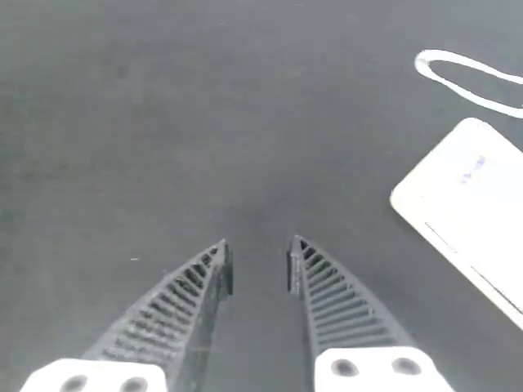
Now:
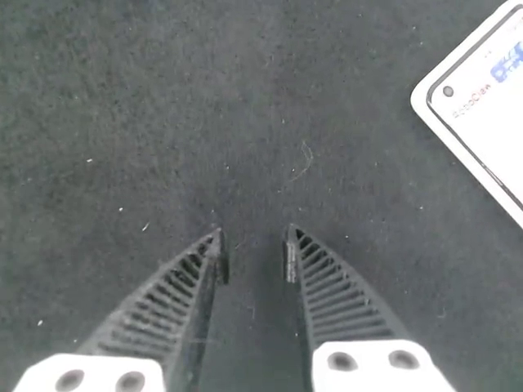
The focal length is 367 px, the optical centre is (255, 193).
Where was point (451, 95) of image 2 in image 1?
[418, 181]
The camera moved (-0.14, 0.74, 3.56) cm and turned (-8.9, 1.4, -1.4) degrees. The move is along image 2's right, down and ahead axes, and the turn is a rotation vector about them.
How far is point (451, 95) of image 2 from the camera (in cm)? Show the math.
Match in image 1: (418, 181)
Lens distortion: small
Corrected for the turn = (418, 181) rotated by (8.9, -1.4, 1.4) degrees = (411, 128)
Shift in x = 411 − 451 = -40 px
Pixels from centre = 411 − 255 = 156 px
Depth = (focal length × move right − pixels from centre × move ahead) / shift = (367 × (-0.14) − 156 × 3.56) / (-40) = (-51.38 − 555.36) / (-40) = -606.74 / (-40) = 15.2 cm
